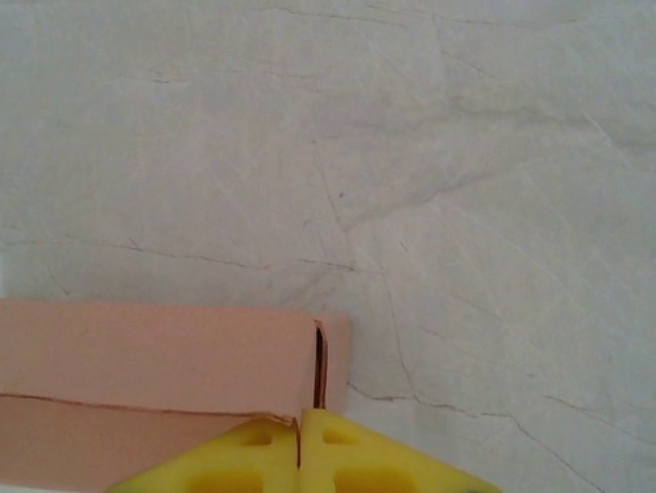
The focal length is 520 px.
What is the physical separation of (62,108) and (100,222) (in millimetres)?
62

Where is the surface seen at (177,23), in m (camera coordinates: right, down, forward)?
(-0.073, -0.108, 0.244)

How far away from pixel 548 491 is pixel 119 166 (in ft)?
0.73

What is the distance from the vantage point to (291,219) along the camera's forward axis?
22.3 cm

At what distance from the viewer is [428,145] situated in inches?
8.73

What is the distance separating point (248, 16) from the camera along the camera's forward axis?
240 millimetres

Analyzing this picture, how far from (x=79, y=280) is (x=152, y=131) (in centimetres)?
7.7

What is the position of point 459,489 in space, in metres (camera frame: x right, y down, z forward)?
(0.016, 0.030, 0.065)

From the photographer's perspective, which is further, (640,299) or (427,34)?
(427,34)

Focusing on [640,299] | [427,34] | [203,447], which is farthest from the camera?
[427,34]

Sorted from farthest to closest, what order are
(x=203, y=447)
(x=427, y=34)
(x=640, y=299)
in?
(x=427, y=34)
(x=640, y=299)
(x=203, y=447)

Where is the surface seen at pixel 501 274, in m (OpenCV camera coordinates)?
(0.069, 0.011, 0.211)

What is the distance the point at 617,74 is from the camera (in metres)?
0.22

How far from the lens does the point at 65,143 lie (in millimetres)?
240

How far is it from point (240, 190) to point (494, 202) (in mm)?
107

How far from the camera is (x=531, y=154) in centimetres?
21.7

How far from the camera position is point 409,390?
0.681ft

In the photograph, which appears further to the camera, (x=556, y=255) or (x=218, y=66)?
(x=218, y=66)

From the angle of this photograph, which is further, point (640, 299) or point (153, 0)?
point (153, 0)

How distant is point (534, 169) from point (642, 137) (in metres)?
0.04

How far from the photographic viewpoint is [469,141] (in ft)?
0.72

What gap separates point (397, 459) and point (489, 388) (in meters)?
0.14

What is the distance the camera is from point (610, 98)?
0.712 ft
